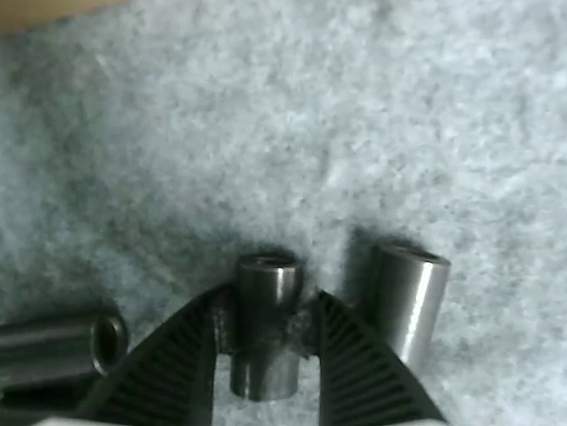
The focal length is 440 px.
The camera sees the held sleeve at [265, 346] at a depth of 10.3 centimeters.
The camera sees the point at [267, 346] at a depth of 10.3 centimeters.
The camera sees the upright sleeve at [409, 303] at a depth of 9.9 centimeters.
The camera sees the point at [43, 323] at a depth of 11.3 centimeters.
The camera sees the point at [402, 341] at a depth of 10.1 centimeters.
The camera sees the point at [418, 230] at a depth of 11.1 centimeters.
